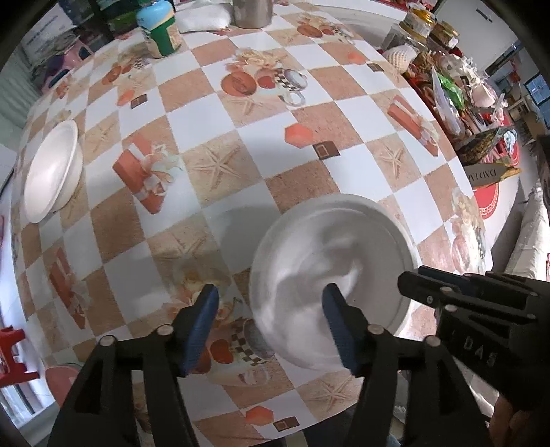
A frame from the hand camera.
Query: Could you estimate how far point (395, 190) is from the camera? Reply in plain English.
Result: About 0.223m.
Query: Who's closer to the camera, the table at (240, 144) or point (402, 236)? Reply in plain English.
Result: Point (402, 236) is closest.
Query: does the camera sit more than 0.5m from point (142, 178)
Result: Nope
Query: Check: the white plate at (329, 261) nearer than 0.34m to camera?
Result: Yep
